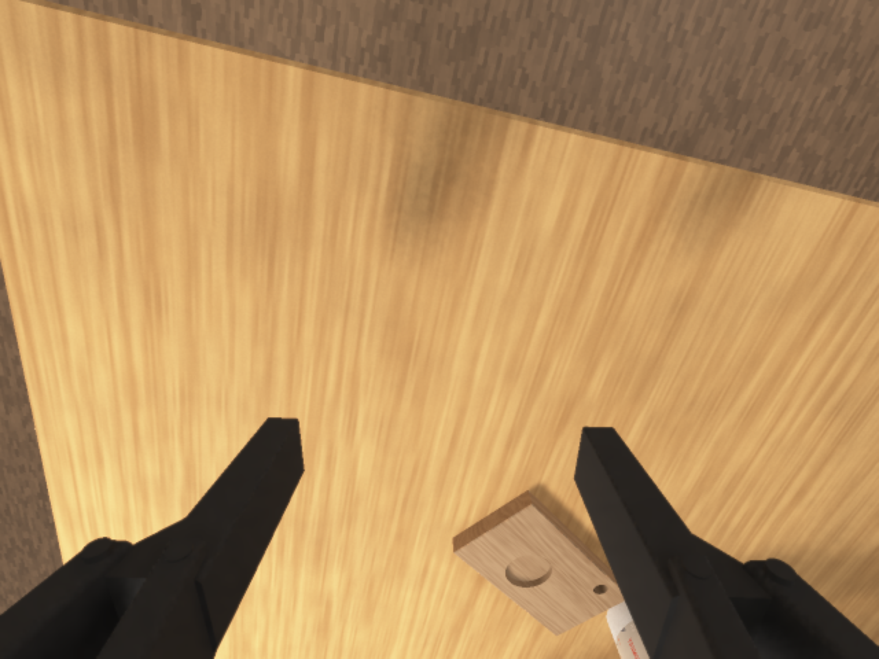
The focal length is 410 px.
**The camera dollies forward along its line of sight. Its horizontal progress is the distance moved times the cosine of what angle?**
67°

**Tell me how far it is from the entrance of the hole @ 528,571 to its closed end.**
0.4 cm

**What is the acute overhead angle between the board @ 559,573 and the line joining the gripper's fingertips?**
48°

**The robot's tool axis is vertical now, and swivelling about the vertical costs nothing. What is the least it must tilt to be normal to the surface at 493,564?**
0°

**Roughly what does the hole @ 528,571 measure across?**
2.7 cm

